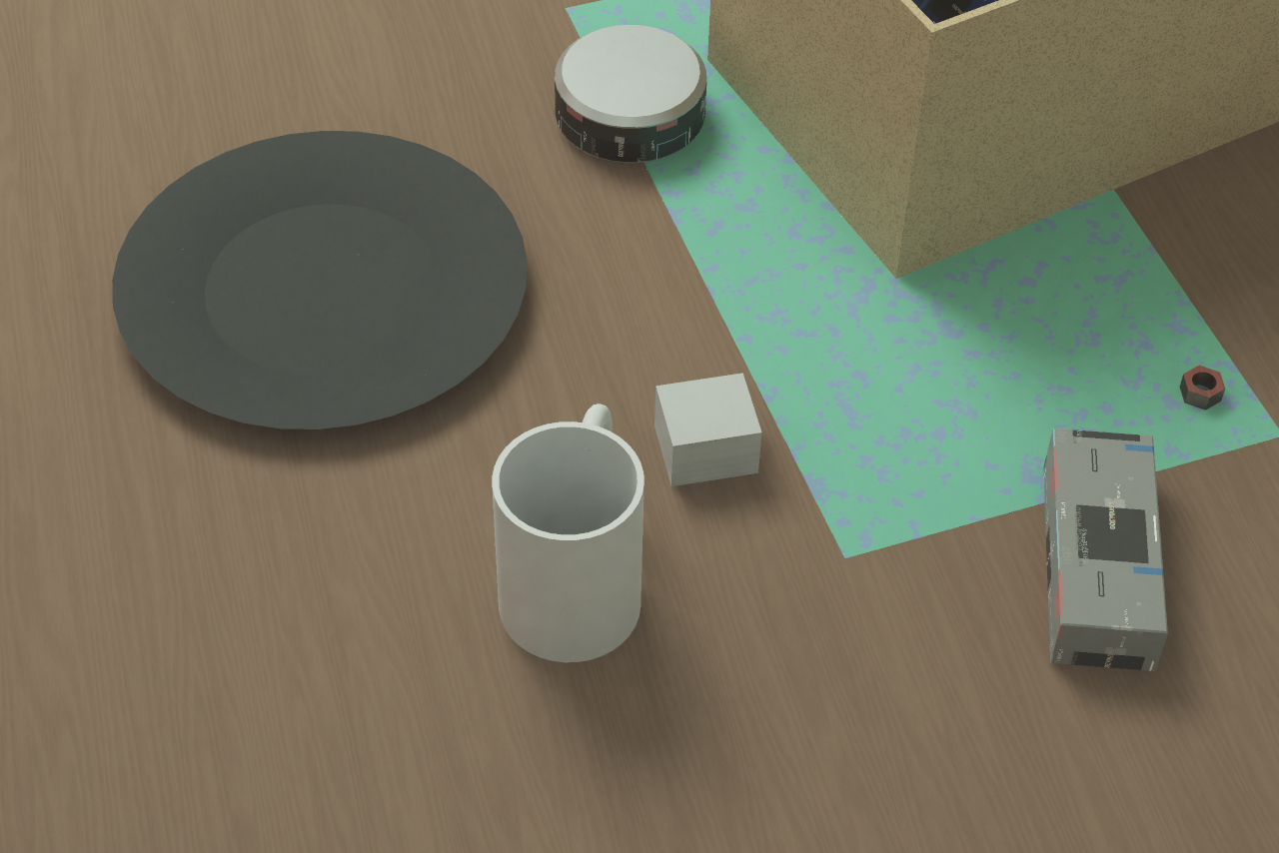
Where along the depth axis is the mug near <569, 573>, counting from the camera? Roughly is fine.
Roughly 102 cm.
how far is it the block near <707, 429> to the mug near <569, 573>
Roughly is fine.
Roughly 14 cm.
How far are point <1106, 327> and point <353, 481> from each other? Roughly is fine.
Close to 40 cm.
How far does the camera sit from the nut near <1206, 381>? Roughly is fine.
It's roughly 118 cm from the lens.
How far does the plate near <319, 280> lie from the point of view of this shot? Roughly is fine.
Looks like 122 cm.
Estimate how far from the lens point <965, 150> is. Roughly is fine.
Around 118 cm.
